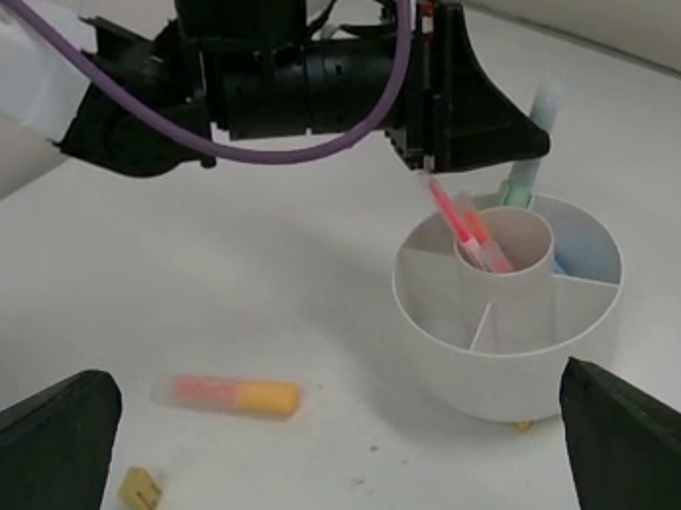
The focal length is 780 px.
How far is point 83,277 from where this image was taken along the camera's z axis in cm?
72.0

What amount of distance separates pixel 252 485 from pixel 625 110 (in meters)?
0.494

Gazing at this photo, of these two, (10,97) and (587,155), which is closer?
(10,97)

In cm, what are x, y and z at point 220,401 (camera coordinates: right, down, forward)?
(-8.8, 10.8, 57.4)

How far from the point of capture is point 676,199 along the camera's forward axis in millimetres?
642

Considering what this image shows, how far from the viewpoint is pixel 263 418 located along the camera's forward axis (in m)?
0.566

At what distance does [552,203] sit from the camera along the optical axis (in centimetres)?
54.0

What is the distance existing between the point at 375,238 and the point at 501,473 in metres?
0.252

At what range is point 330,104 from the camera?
0.447 metres

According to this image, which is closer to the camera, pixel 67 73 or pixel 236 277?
pixel 67 73

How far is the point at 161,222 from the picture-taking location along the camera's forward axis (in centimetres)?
75.5

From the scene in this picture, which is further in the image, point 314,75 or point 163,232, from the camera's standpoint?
point 163,232

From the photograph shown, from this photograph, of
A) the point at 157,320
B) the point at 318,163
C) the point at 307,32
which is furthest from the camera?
the point at 318,163

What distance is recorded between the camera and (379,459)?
0.522 meters

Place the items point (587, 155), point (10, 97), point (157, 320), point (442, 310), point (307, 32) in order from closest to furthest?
point (10, 97) → point (307, 32) → point (442, 310) → point (157, 320) → point (587, 155)

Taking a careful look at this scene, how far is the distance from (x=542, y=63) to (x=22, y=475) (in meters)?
0.795

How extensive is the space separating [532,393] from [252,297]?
0.885ft

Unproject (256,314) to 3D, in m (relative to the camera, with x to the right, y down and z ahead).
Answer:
(-0.069, 0.050, 0.642)

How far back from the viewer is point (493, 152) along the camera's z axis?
48.4cm

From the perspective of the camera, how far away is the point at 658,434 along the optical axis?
0.101 metres

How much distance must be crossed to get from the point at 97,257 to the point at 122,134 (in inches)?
12.99

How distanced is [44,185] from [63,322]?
22.0 centimetres

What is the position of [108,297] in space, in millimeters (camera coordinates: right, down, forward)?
(-205, 38, 693)
